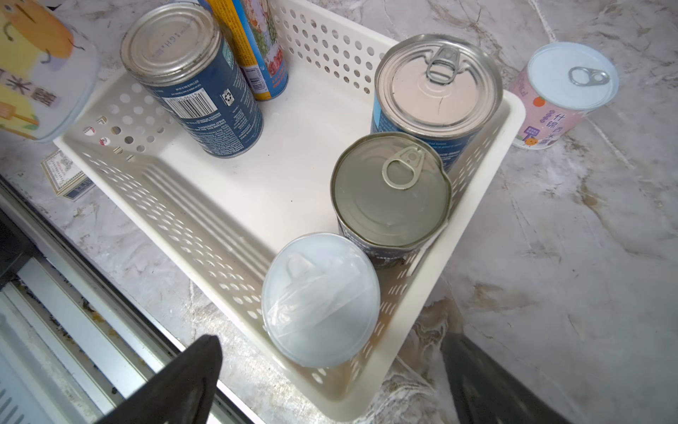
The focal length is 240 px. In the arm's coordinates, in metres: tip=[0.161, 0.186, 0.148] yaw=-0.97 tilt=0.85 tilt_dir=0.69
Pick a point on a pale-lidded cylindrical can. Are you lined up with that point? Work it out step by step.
Pale-lidded cylindrical can: pixel (439, 92)
Where the gripper would land if lowered straight down: (343, 336)
Error right in the picture ≈ 0.069 m
Error up in the picture ≈ 0.147 m
Picture right, in the arm's axes = (cos(yaw), sin(yaw)) = (cos(-0.97), sin(-0.97)) = (0.565, -0.825)
Picture up, in the arm's axes = (-sin(yaw), cos(yaw)) = (0.825, 0.565)
Move = error right × picture right + error up × picture up = 0.069 × (0.565, -0.825) + 0.147 × (0.825, 0.565) = (0.160, 0.026) m
New position = tip + move = (0.161, 0.186) + (0.160, 0.026) = (0.321, 0.212) m
Length of the move = √(0.160² + 0.026²) = 0.162 m
Lined up (within 0.02 m)? 0.162 ≥ 0.02, so no
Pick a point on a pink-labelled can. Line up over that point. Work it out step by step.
Pink-labelled can: pixel (566, 83)
Where the gripper would land if lowered straight down: (343, 336)
Error right in the picture ≈ 0.204 m
Error up in the picture ≈ 0.197 m
Picture right, in the arm's axes = (cos(yaw), sin(yaw)) = (cos(-0.97), sin(-0.97)) = (0.565, -0.825)
Picture up, in the arm's axes = (-sin(yaw), cos(yaw)) = (0.825, 0.565)
Move = error right × picture right + error up × picture up = 0.204 × (0.565, -0.825) + 0.197 × (0.825, 0.565) = (0.278, -0.057) m
New position = tip + move = (0.161, 0.186) + (0.278, -0.057) = (0.439, 0.129) m
Length of the move = √(0.278² + (-0.057)²) = 0.284 m
Already lined up (within 0.02 m)? 0.284 ≥ 0.02, so no
